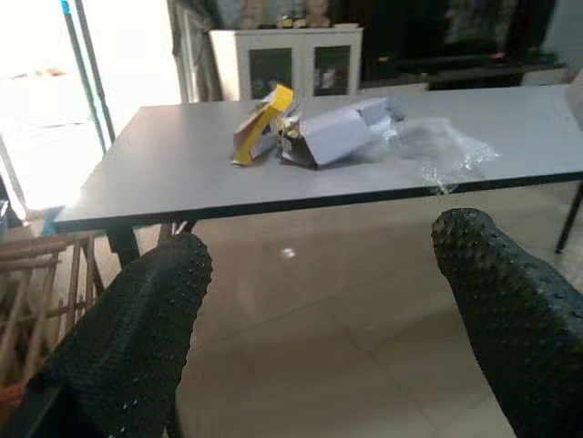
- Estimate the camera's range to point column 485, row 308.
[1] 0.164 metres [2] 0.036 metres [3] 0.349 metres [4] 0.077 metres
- [4] 0.077 metres
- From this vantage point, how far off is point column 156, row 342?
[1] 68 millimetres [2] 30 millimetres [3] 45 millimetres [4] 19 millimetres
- [1] 68 millimetres
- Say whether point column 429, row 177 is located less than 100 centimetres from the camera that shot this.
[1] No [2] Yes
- [2] Yes
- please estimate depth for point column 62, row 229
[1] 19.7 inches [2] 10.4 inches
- [1] 19.7 inches
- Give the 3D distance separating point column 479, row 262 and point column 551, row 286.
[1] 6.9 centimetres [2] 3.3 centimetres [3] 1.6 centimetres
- [3] 1.6 centimetres
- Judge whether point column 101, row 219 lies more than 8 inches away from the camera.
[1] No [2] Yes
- [2] Yes
